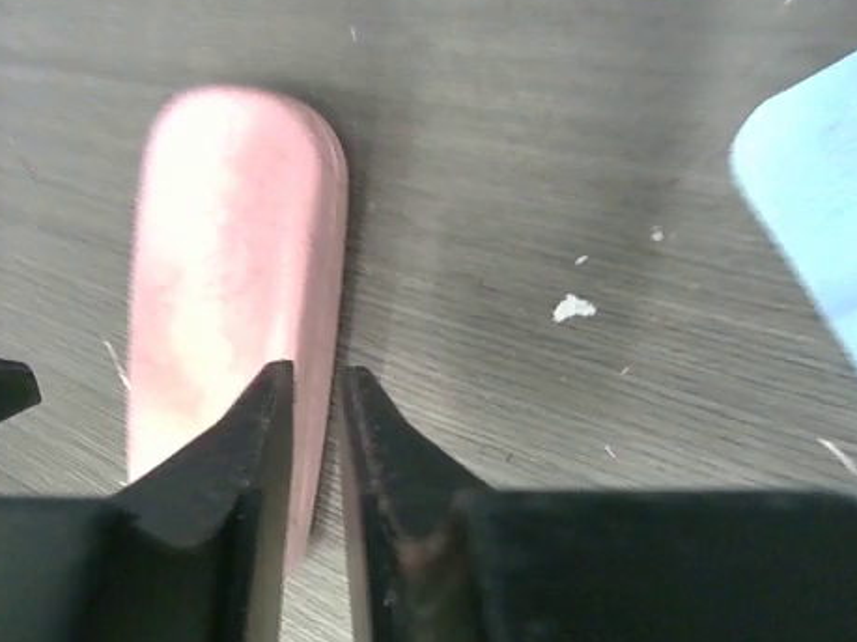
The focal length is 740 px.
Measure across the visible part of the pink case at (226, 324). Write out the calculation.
Real size ≈ 6.6 cm
Edges: (130, 315), (334, 334)
Size in pixels = sqrt((334 - 130)^2 + (334 - 315)^2) = 205 px
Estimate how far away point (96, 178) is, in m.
0.279
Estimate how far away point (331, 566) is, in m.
0.244
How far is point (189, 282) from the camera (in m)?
0.217
